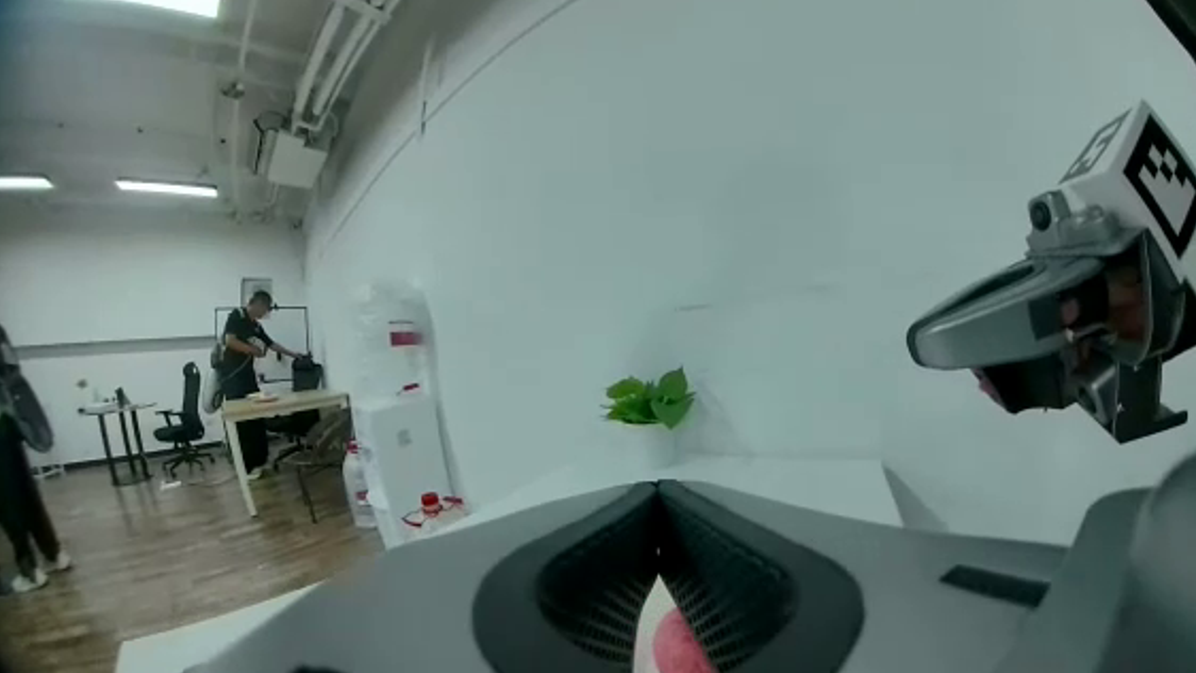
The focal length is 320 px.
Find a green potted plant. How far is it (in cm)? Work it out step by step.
Pixel: (635, 401)
Edges: (611, 399), (692, 399)
Size in the image = 692 - 611 = 81 px
Real size ~ 16.1 cm
Distance = focal length * real size / size in the image = 320 * 16.1 / 81 = 63.6 cm
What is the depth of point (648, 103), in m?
0.67
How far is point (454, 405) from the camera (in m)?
1.02
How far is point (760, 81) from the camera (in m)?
0.56
